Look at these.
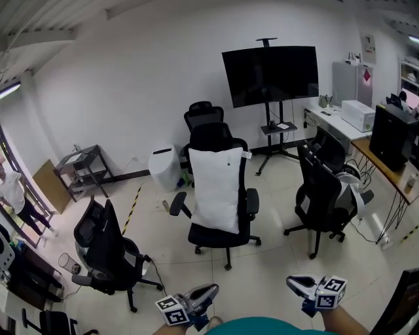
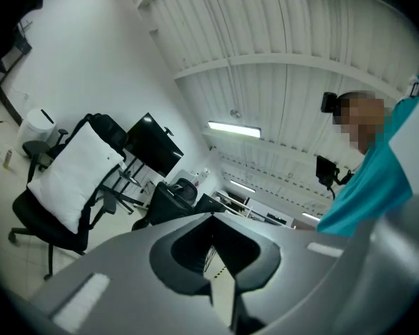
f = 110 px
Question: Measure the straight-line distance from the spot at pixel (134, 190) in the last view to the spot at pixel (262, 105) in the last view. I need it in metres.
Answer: 3.1 m

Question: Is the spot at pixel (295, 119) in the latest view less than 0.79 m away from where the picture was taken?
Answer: no

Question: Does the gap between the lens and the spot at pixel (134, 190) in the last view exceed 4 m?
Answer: no

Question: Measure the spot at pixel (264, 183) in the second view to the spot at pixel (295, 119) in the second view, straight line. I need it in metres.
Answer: 2.9 m

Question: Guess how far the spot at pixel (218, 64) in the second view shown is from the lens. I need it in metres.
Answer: 1.2 m

